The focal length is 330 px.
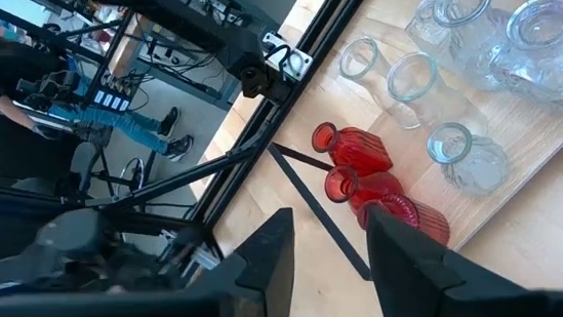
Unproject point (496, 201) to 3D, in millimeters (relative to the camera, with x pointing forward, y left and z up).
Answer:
(337, -227, -45)

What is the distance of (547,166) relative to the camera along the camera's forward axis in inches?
13.73

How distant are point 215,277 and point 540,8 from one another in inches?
12.37

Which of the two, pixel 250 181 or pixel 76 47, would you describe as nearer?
pixel 250 181

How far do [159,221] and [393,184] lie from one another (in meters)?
0.49

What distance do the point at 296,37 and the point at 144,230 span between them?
0.51 meters

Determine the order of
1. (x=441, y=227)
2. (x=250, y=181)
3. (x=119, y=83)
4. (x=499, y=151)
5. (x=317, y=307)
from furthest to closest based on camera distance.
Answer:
(x=119, y=83), (x=250, y=181), (x=317, y=307), (x=441, y=227), (x=499, y=151)

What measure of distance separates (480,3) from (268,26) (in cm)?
189.9

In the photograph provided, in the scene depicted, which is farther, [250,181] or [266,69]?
[250,181]

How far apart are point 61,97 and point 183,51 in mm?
719

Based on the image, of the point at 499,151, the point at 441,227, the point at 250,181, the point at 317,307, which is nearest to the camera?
the point at 499,151

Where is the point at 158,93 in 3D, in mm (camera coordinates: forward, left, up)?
(3192, 1148, 604)

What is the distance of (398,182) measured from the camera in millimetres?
409

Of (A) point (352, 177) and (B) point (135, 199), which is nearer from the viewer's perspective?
(A) point (352, 177)

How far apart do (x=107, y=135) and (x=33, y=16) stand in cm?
114.8

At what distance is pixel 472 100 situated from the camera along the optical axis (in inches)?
15.11

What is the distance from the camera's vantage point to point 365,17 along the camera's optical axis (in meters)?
0.60

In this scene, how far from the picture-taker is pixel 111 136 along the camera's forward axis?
3.57m

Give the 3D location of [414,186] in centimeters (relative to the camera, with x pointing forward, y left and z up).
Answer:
(40.6, -16.6, -3.4)

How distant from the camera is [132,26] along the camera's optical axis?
178.2 centimetres

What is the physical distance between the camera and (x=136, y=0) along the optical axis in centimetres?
47.1

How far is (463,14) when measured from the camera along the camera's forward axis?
286 millimetres

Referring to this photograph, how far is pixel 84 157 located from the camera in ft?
9.30
